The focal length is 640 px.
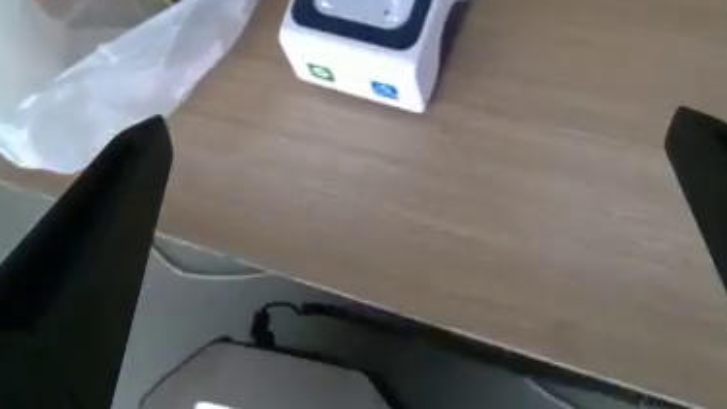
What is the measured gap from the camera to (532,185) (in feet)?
1.261

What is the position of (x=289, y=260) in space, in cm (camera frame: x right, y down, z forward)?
(-4.6, 3.5, 40.1)

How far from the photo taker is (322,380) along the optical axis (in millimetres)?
1005

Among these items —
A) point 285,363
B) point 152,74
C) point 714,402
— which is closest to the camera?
point 714,402

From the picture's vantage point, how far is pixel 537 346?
0.360 meters

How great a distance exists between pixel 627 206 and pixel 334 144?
184 millimetres

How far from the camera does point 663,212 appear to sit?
365mm

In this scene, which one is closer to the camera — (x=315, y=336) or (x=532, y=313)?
(x=532, y=313)

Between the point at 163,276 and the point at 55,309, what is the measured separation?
1143 mm

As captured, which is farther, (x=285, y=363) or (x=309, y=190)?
(x=285, y=363)

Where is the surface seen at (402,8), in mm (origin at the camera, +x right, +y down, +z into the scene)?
(23, -117, 371)

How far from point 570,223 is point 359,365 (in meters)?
0.730

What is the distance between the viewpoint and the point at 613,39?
0.400 m

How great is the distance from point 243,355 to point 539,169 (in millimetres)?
784

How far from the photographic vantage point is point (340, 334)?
107.0 centimetres

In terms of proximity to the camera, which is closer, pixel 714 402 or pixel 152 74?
pixel 714 402

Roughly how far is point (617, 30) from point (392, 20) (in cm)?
15.0

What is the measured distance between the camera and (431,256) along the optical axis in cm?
38.5

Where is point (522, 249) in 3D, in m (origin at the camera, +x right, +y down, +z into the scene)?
(0.094, 0.026, 0.376)

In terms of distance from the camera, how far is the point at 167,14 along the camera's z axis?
1.265 feet

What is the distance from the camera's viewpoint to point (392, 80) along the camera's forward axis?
0.383 meters

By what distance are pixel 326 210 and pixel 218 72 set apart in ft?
0.443

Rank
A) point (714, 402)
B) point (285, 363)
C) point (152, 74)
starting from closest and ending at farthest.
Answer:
point (714, 402)
point (152, 74)
point (285, 363)
